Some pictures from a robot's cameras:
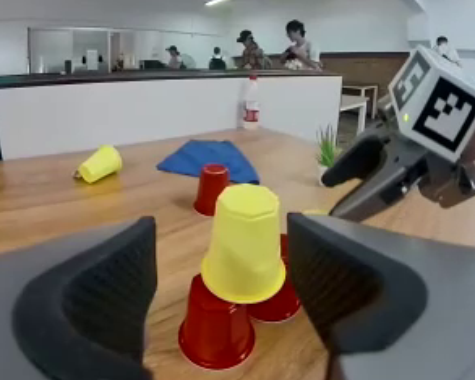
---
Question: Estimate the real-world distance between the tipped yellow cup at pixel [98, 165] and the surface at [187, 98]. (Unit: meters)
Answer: Roughly 0.44 m

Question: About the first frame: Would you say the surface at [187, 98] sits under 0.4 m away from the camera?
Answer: No

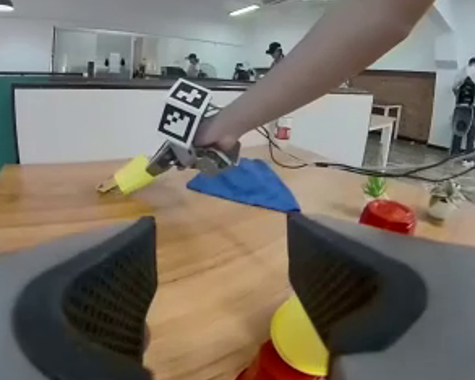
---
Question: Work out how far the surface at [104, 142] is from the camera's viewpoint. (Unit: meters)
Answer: Roughly 0.62 m

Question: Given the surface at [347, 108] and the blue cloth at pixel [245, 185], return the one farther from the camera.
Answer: The surface at [347, 108]

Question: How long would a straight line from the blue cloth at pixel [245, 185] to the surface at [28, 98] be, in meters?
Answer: Roughly 0.59 m

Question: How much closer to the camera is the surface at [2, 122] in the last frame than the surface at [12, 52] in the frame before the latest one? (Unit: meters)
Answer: 2.73 m

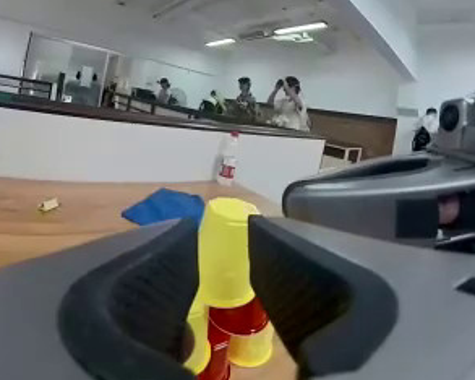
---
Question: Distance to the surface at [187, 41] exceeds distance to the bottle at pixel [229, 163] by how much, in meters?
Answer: Roughly 3.66 m

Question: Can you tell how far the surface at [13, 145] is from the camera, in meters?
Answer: Roughly 0.53 m

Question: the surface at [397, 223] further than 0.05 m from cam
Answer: Yes

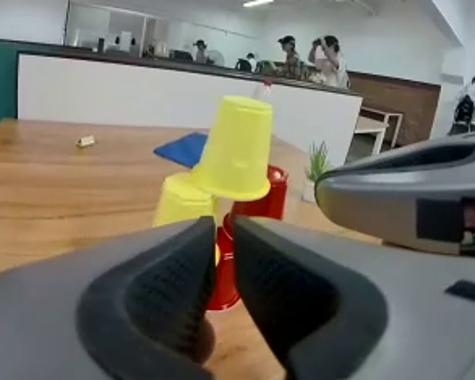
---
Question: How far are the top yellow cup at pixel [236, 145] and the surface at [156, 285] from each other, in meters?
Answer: Roughly 0.13 m

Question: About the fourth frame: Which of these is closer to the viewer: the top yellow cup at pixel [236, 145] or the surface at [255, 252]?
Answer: The surface at [255, 252]

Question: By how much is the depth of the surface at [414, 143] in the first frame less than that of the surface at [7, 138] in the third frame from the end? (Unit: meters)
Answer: 0.27 m

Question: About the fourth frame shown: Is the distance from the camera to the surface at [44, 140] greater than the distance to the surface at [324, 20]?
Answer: No

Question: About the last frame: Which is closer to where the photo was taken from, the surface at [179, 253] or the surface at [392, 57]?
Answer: The surface at [179, 253]

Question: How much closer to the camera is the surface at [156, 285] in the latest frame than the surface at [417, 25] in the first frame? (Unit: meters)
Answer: 2.91 m

